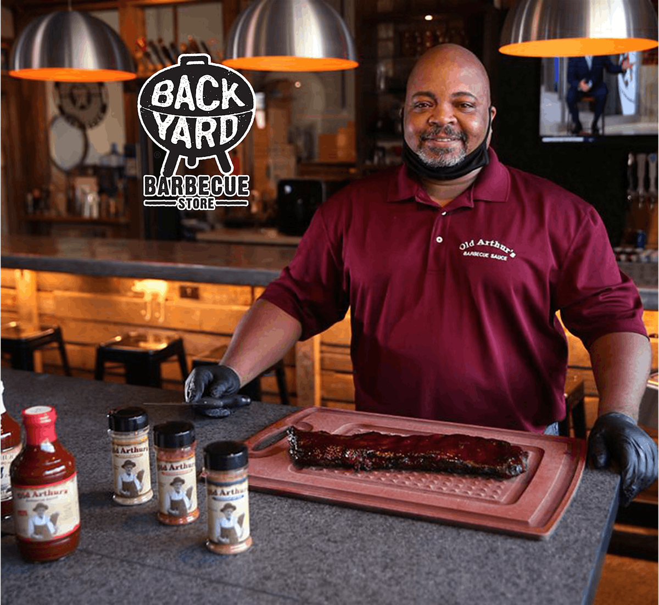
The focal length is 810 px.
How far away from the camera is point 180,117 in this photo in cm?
212

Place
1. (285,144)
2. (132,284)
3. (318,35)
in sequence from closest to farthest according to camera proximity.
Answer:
(318,35)
(132,284)
(285,144)

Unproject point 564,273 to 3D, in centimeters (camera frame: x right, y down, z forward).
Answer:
(59, -7, 202)

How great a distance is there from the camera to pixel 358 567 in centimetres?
121

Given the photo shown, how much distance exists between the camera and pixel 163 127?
2.14 meters

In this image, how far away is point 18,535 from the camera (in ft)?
4.05

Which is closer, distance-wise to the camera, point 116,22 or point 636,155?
point 636,155

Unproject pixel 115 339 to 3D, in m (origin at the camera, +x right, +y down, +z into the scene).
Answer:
(-0.98, 0.17, 3.71)

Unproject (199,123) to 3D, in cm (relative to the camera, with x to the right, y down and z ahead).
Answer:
(-34, -47, 213)

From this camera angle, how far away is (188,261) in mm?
3822

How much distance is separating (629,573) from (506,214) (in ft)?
5.67

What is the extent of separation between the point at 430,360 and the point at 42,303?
2.93 metres

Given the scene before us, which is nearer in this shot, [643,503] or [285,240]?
[643,503]

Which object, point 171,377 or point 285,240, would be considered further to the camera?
point 285,240

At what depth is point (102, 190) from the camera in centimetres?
761

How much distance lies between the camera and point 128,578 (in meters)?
1.20

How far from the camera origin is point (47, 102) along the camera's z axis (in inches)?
307

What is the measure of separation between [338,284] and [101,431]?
779 millimetres

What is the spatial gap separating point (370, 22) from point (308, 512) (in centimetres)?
504

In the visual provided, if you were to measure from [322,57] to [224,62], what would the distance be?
1.02ft

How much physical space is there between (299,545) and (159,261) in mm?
2732

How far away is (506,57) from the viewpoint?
5.43 m

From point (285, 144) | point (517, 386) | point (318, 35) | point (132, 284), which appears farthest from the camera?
point (285, 144)
